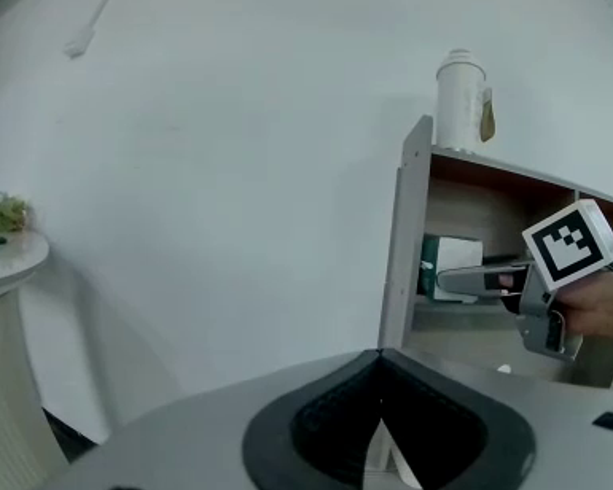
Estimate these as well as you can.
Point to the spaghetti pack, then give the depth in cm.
I can't spot any spaghetti pack.
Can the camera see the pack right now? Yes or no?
Yes.
